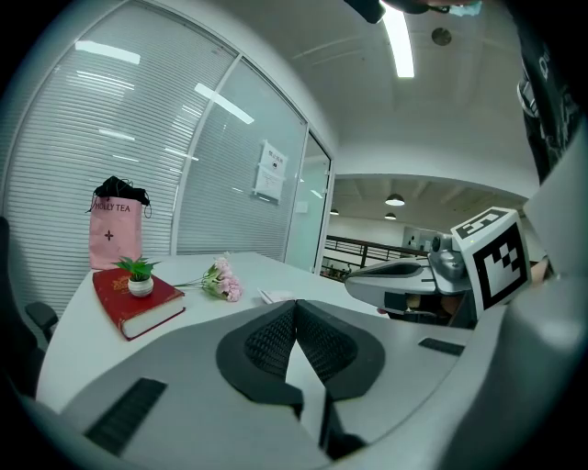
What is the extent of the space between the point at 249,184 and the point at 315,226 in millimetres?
1446

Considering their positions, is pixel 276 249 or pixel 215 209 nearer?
pixel 215 209

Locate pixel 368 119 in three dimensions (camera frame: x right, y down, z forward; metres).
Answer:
(1.533, -2.324, 2.112)

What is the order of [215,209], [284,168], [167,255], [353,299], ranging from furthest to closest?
1. [284,168]
2. [215,209]
3. [167,255]
4. [353,299]

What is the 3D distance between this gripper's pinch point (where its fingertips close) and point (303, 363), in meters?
0.224

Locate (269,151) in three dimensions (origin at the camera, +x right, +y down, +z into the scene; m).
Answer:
(-0.208, -0.762, 1.140)

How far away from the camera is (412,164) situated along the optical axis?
5.740ft

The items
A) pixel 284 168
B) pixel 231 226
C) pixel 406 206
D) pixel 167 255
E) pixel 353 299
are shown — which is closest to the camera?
pixel 353 299

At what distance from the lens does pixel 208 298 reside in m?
0.370

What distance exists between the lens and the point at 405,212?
3962mm

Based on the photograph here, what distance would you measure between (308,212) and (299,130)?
109.3 cm

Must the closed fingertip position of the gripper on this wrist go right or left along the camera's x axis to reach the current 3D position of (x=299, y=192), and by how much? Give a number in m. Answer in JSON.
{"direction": "right", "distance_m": 0.068}

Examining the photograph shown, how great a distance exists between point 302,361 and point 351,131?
3.359 meters

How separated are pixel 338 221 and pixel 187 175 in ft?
15.602

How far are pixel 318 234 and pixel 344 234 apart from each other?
276.9 cm

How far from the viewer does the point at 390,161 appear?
1935 mm

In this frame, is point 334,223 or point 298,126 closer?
point 298,126

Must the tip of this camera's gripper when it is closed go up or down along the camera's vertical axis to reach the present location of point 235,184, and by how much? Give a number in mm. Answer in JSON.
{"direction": "up", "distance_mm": 434}

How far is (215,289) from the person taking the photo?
0.372 m

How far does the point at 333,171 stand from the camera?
2397mm

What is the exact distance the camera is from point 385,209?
163.69 inches

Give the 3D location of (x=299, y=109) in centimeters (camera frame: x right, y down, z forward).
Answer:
(8.7, -148.6, 131.4)

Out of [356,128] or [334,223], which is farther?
[334,223]

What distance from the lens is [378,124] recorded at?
203.4cm

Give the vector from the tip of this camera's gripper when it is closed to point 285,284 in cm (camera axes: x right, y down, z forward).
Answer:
(-4.1, 17.0, 50.0)

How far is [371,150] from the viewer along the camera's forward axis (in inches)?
83.24

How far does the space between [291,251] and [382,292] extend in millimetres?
1642
